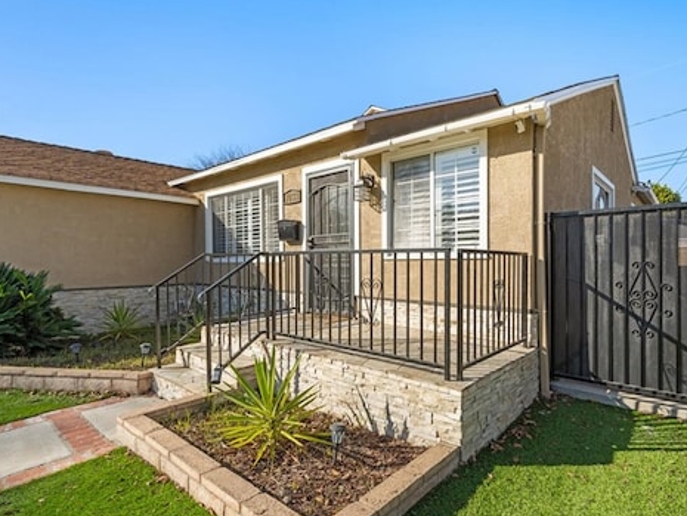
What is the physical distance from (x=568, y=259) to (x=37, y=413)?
6116 mm

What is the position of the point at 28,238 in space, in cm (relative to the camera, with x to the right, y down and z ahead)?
(-631, -38, 847)

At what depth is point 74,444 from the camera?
376 cm

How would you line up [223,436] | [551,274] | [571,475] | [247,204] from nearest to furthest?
[571,475] → [223,436] → [551,274] → [247,204]

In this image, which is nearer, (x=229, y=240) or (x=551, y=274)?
(x=551, y=274)

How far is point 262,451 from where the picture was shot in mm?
3026

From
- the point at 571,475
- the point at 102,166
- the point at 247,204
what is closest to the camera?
the point at 571,475

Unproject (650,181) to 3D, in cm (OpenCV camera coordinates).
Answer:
(1595, -399, 1945)

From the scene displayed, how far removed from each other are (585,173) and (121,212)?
31.5ft

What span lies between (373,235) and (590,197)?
3.61 metres

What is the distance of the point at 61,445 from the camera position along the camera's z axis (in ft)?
12.3

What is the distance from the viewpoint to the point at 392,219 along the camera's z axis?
584cm

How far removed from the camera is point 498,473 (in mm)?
2876

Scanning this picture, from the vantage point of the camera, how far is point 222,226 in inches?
377

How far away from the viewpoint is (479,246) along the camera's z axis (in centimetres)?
487

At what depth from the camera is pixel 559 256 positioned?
437 centimetres

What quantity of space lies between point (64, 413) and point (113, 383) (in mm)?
644

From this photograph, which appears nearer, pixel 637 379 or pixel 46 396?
pixel 637 379

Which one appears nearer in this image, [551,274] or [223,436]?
[223,436]

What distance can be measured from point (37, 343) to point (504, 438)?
7.04 m

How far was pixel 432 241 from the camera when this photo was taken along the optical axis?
5.35 m

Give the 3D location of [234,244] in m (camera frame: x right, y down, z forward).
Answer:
(-2.46, -0.30, 9.26)

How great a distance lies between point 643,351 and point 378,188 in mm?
3863
